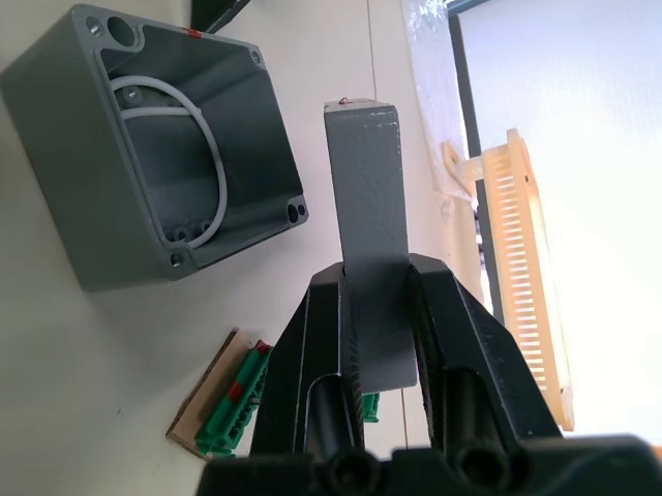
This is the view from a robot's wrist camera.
> Which one's further back, the spot at pixel (626, 385) or the spot at pixel (201, 444)? Answer in a sentence.
That's the spot at pixel (626, 385).
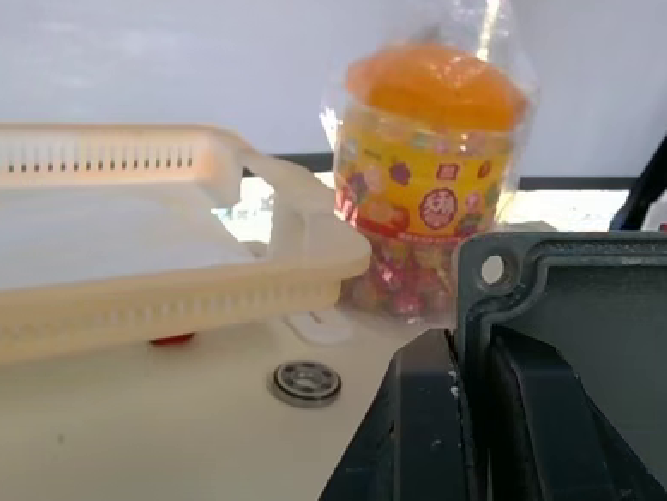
> Which one's further back, the spot at pixel (420, 407) or the spot at pixel (91, 23)? Answer in a sentence.
That's the spot at pixel (91, 23).
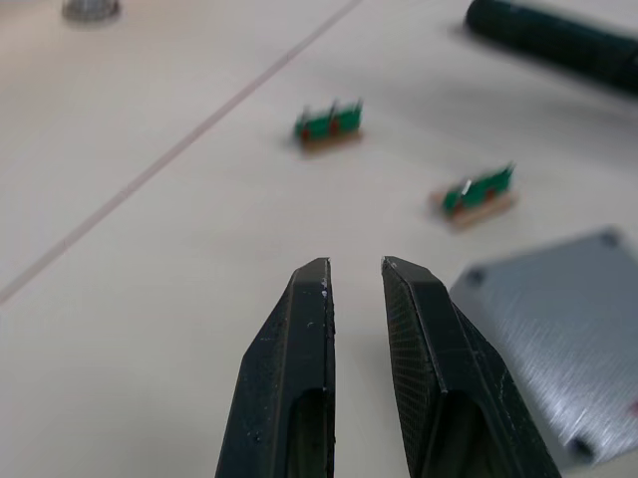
> Which one's further back, the spot at pixel (496, 231) or the spot at pixel (592, 295)? Answer in a sentence.
That's the spot at pixel (496, 231).
